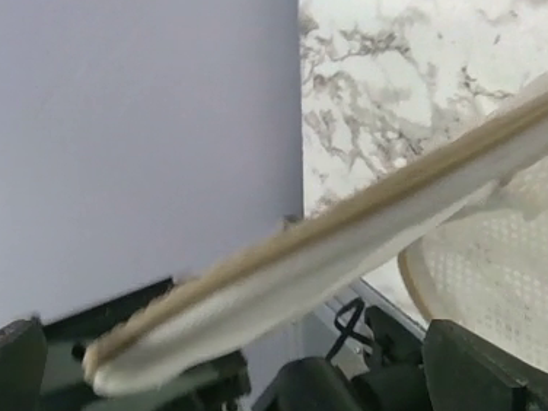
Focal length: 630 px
Prompt: the depth at the point at (112, 283)? Roughly is fine.
Response: 700mm

Prompt: Estimate how far the point at (47, 407) lies from the point at (335, 102) in the physical scene. Roughly is fine.
Response: 412mm

Prompt: How far away from the viewer does the point at (47, 407) sit? Roughly is fine.
Response: 265mm

Prompt: Compared with the point at (335, 102), is the point at (521, 75) closer to the camera? (Y/N)
Response: Y

Prompt: What's the extra depth of the point at (18, 2) beyond the point at (491, 5)? Roughly is fine.
Response: 174mm

Prompt: Would you say the point at (13, 222) sits under 1300mm away from the camera? (Y/N)
Response: Y

